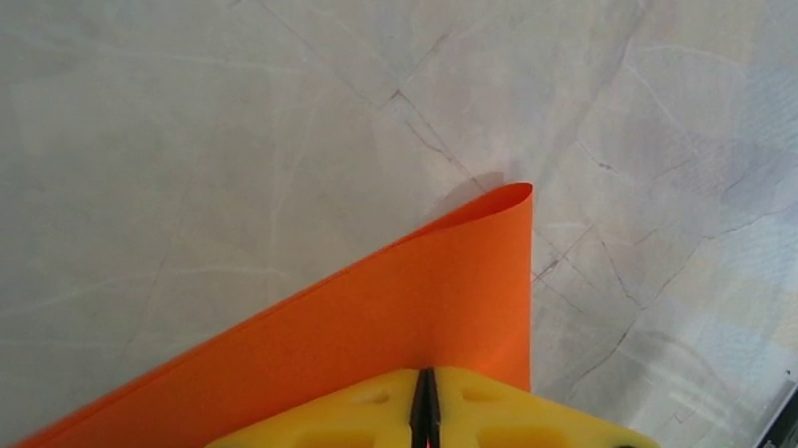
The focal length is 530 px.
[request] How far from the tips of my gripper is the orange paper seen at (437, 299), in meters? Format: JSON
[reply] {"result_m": 0.018}
